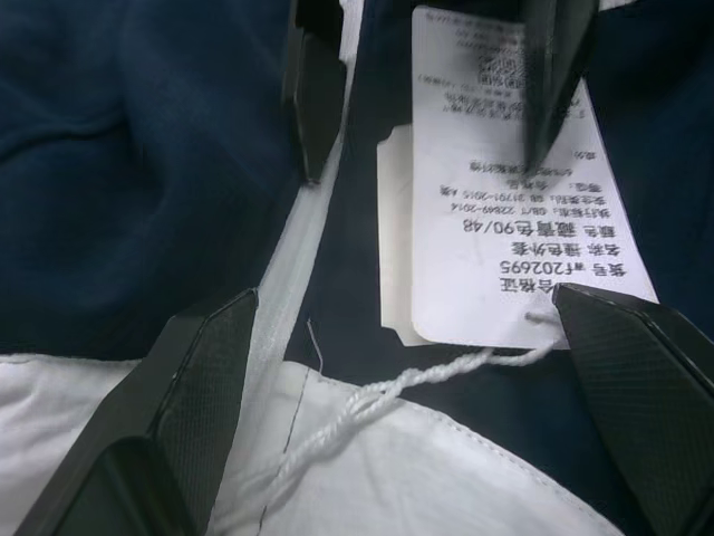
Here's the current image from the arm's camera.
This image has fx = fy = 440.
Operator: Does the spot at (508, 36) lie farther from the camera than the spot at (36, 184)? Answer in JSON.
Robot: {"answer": true}
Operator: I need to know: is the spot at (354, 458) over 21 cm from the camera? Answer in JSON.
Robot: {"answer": false}
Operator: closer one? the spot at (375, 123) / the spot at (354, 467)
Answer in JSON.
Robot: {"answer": "spot at (354, 467)"}
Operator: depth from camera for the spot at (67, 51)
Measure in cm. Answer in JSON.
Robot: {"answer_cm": 11.6}
